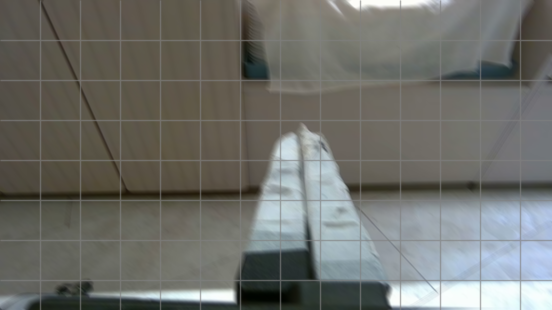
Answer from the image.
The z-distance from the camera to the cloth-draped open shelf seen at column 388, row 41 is thirty inches.
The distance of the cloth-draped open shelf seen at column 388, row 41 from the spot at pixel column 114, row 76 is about twenty-eight inches.
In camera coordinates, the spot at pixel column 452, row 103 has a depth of thirty-two inches.
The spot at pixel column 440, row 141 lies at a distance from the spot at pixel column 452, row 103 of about five inches.
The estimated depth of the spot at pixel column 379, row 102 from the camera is thirty-two inches.
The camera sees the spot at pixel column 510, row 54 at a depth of thirty-two inches.
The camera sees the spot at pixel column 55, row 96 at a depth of twenty-nine inches.
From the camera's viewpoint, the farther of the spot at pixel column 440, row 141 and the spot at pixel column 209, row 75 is the spot at pixel column 440, row 141.
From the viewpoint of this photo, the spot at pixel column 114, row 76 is twenty-eight inches away.
